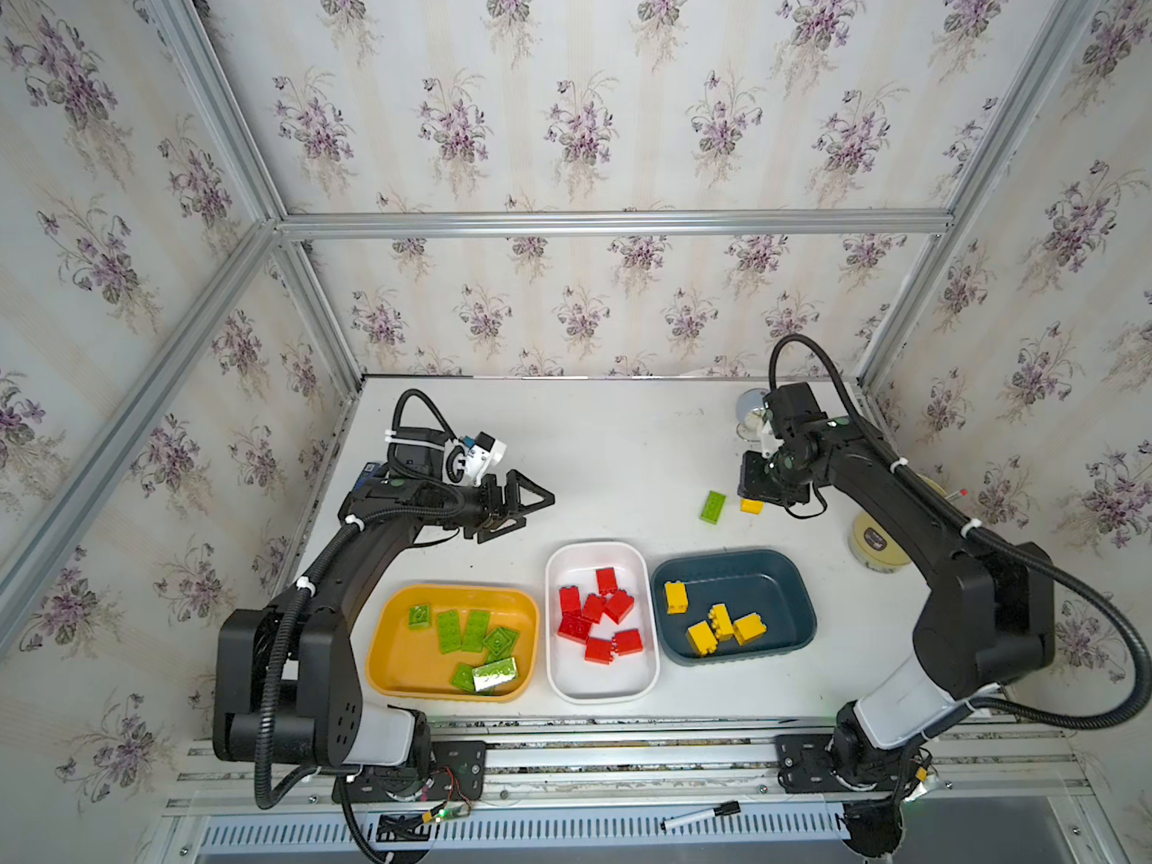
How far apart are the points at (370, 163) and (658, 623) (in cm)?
91.3
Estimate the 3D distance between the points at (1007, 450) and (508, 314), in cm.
95.5
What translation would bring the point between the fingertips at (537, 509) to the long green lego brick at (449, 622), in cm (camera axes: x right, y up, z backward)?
-14.5, -18.7, -5.0
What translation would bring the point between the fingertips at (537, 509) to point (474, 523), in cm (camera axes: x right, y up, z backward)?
-7.9, -0.9, 7.3
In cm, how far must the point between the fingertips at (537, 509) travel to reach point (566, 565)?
13.8
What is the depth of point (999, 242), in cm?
91.5
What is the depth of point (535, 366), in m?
1.258
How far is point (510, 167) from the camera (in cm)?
96.6
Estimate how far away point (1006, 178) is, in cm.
89.8
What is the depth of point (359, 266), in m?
1.112
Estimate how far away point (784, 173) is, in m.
0.965
